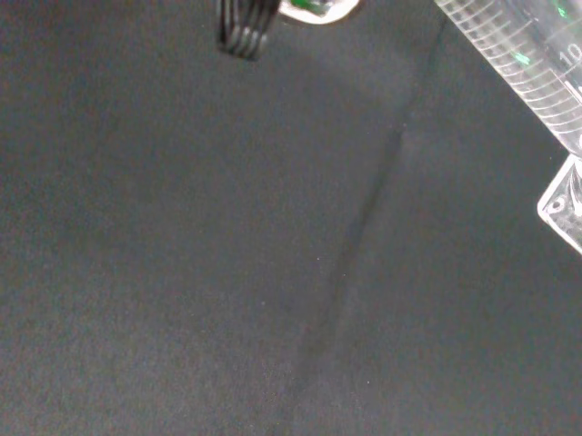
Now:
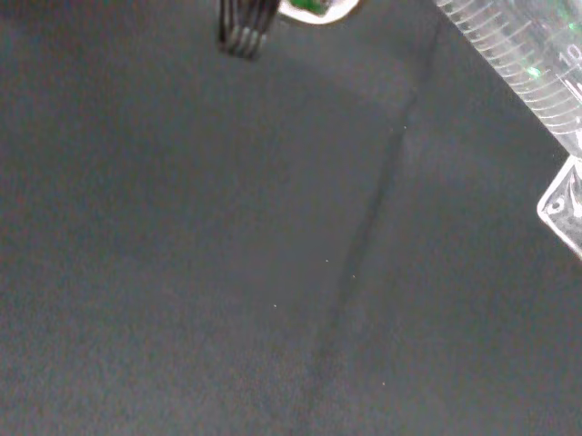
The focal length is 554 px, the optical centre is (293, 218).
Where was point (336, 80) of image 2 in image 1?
[336, 72]
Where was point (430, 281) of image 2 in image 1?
[421, 280]
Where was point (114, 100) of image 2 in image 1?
[103, 86]
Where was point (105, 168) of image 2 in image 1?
[92, 157]
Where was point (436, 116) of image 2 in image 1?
[437, 113]
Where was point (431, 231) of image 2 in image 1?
[425, 230]
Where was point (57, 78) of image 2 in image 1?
[44, 61]
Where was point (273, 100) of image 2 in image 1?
[269, 91]
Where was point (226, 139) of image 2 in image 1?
[220, 130]
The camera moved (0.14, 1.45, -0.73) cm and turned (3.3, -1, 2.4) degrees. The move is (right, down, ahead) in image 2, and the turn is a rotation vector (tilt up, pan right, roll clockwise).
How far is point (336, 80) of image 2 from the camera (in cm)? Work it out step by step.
In image 1: (336, 72)
Lens distortion: small
With the camera's turn undone = (336, 72) rotated by (-3.3, 1, -2.4) degrees = (340, 104)
Disparity in y = 104 − 80 = 24 px
Pixels from centre = 104 − 218 = -114 px
Depth = (focal length × move down − pixels from centre × move ahead) / disparity = (554 × 1.45 − (-114) × (-0.73)) / 24 = (803.3 − 83.22) / 24 = 720.08 / 24 = 30.0 cm
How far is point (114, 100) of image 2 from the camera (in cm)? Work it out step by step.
In image 1: (103, 86)
Lens distortion: small
With the camera's turn undone = (103, 86) rotated by (-3.3, 1, -2.4) degrees = (111, 128)
Disparity in y = 128 − 100 = 28 px
Pixels from centre = 128 − 218 = -90 px
Depth = (focal length × move down − pixels from centre × move ahead) / disparity = (554 × 1.45 − (-90) × (-0.73)) / 28 = (803.3 − 65.7) / 28 = 737.6 / 28 = 26.3 cm
